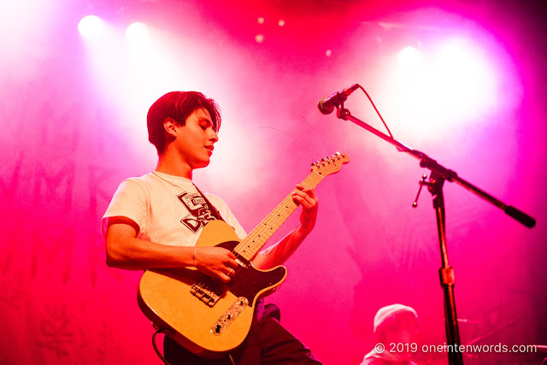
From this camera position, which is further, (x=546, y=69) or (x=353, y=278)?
(x=546, y=69)

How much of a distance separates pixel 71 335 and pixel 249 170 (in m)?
1.97

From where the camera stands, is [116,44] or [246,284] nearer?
[246,284]

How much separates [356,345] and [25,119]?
3494mm

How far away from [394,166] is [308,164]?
3.03 ft

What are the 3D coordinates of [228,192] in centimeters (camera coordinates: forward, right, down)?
(364, -41, 9)

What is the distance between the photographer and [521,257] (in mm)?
3883

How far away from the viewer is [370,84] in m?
4.30

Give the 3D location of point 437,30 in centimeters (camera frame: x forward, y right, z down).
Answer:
(460, 191, -177)

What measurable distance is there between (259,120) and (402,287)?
2.10m

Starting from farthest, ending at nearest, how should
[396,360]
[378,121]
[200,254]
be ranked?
1. [378,121]
2. [396,360]
3. [200,254]

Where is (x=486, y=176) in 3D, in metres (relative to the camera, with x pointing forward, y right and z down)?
(4.14, 2.23, -0.06)

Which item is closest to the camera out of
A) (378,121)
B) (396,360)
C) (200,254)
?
(200,254)

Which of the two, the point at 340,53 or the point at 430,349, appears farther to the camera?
the point at 340,53

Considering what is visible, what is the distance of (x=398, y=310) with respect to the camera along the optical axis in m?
3.46

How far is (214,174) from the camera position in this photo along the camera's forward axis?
3666 mm

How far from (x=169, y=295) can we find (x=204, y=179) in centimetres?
185

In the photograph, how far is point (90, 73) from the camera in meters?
3.65

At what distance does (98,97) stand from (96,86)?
0.11 m

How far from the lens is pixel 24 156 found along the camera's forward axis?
3291 millimetres

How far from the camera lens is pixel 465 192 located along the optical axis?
160 inches

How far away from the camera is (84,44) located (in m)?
3.73

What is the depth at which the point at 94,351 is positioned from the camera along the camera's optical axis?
9.86 ft
